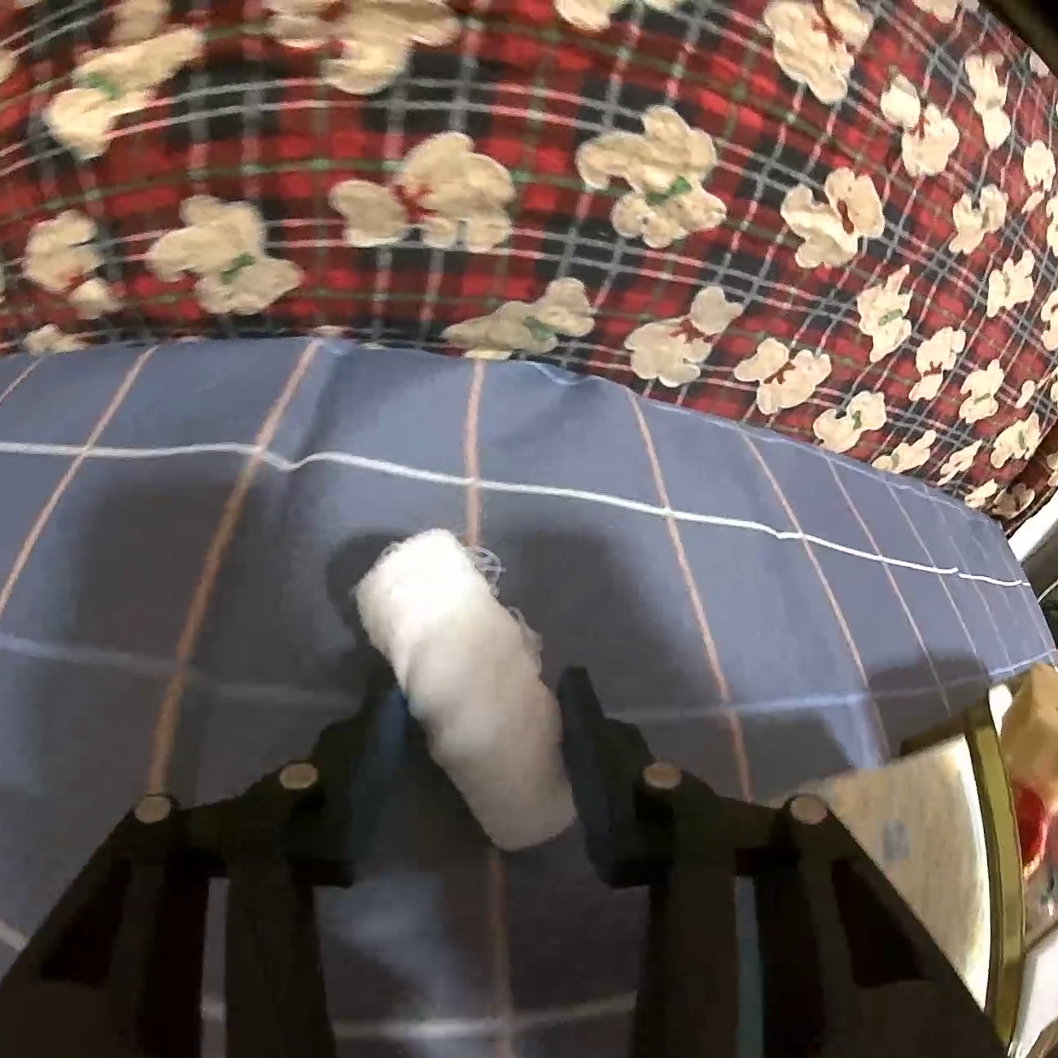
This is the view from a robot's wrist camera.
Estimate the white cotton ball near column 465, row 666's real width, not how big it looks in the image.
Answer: Just about 3.1 centimetres.
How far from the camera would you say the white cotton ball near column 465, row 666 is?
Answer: Somewhere near 10.9 centimetres.
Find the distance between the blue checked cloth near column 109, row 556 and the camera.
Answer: Looks like 13.7 centimetres.
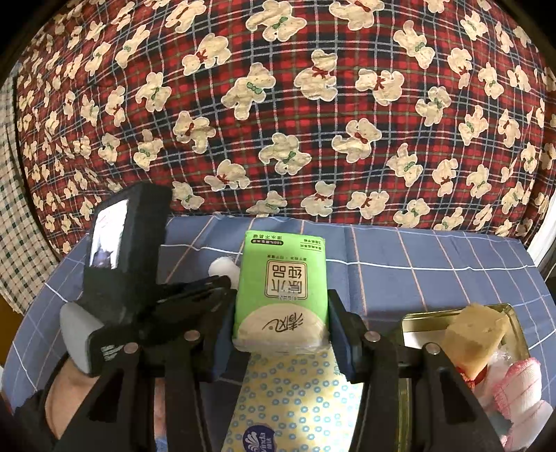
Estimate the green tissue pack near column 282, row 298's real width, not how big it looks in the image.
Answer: Just about 4.5 centimetres.
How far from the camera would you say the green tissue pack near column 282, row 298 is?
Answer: Somewhere near 10.2 centimetres.
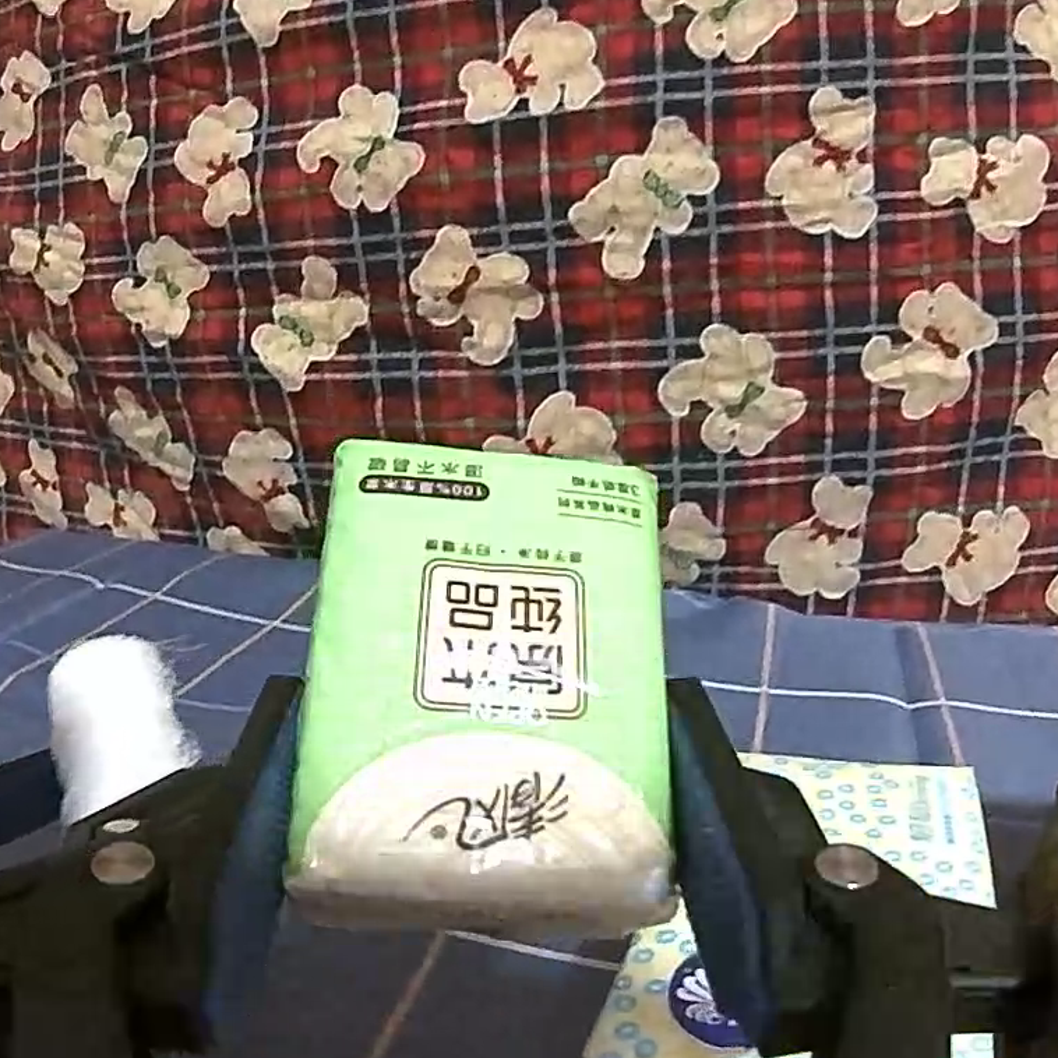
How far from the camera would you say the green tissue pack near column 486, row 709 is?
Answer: Somewhere near 10.4 centimetres.
